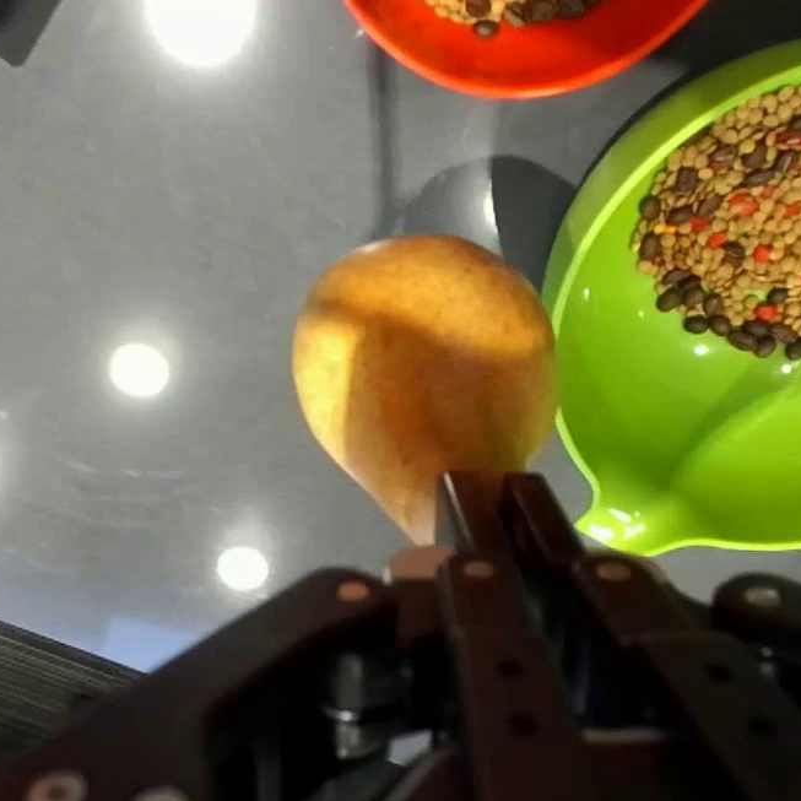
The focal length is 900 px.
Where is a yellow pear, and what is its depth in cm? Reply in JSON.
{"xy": [426, 335], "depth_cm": 18.4}
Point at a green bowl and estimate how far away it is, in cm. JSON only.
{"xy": [742, 452], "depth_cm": 38.8}
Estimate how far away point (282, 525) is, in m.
0.477
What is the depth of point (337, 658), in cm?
11.1
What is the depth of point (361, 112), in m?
0.355
